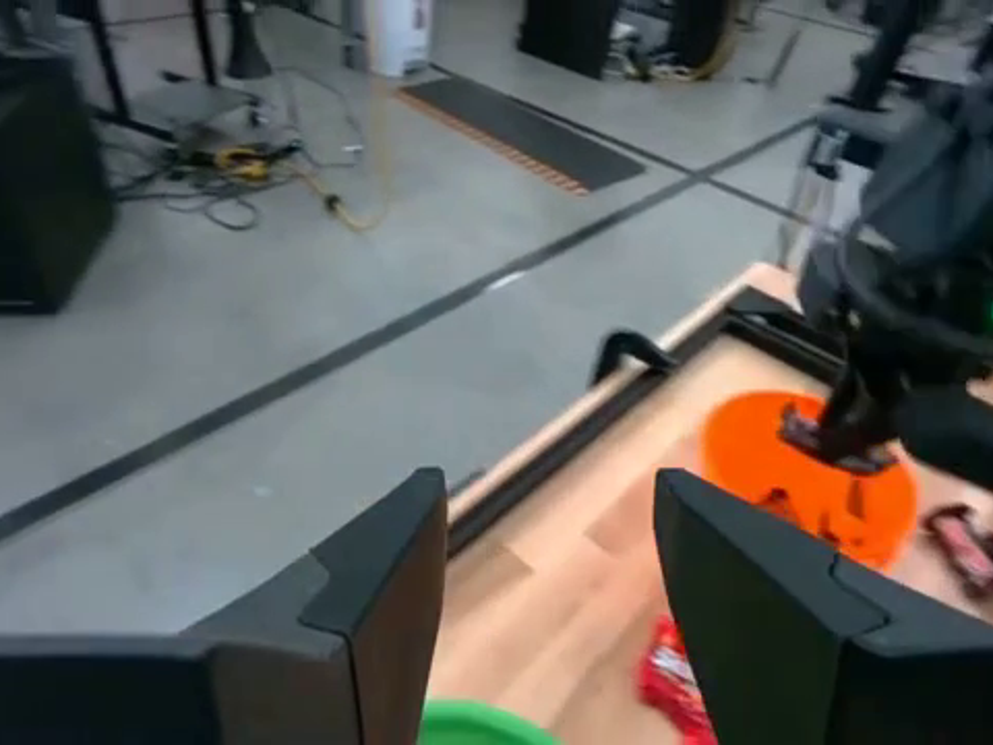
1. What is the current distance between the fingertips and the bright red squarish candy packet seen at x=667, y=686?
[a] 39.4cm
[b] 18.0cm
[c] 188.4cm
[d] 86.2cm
a
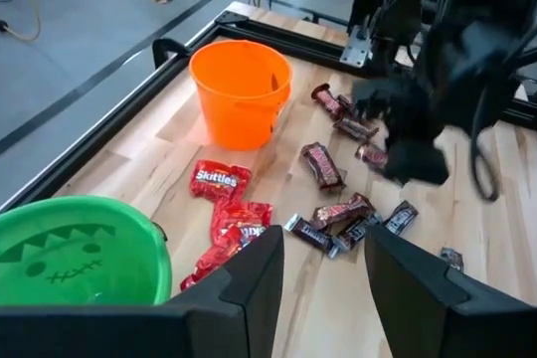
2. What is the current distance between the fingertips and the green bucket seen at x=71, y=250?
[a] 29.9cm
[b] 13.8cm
a
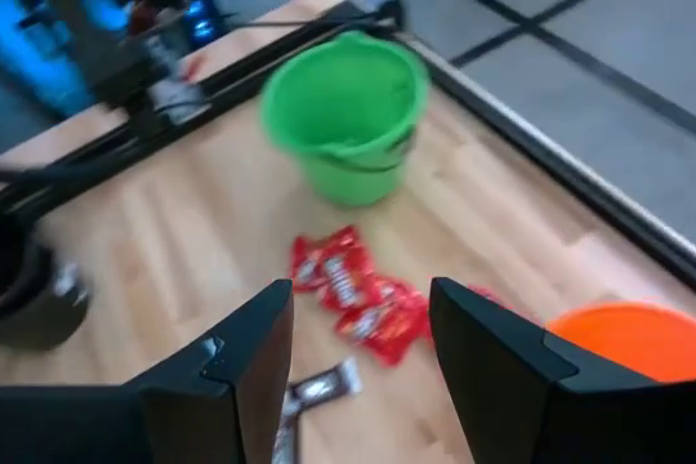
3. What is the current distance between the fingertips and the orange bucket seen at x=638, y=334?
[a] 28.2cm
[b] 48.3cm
a
